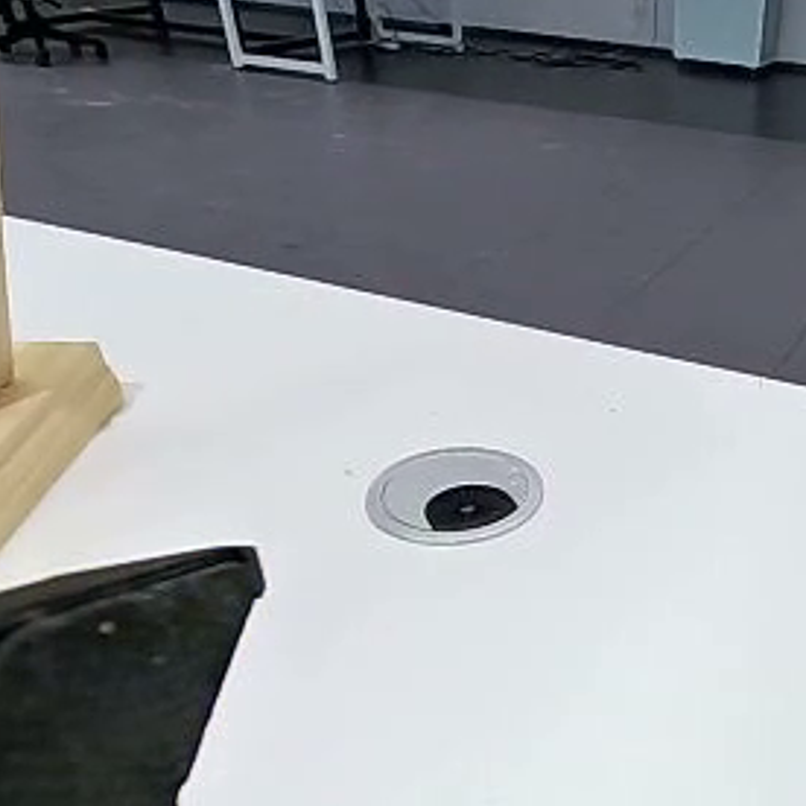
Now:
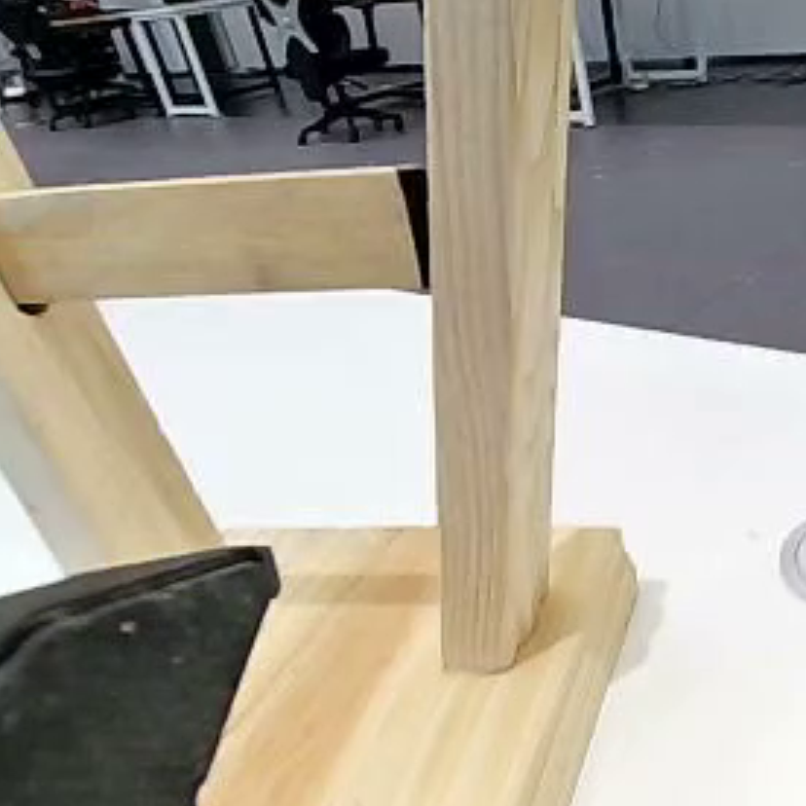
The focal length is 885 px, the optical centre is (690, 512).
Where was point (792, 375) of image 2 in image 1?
[430, 329]
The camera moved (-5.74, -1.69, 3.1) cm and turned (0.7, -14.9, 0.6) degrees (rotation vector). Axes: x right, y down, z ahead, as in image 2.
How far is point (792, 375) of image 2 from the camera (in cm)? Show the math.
Same point in image 1: (430, 329)
Lens distortion: small
Corrected for the turn = (430, 329) rotated by (-0.7, 14.9, -0.6) degrees = (666, 349)
Disparity in x = 666 - 792 = -126 px
Pixels from centre = 666 - 690 = -24 px
Depth = (focal length * move right - pixels from centre * move ahead) / disparity = (885 * (-5.74) - (-24) * 3.1) / (-126) = (-5079.9 - (-74.4)) / (-126) = -5005.5 / (-126) = 39.7 cm
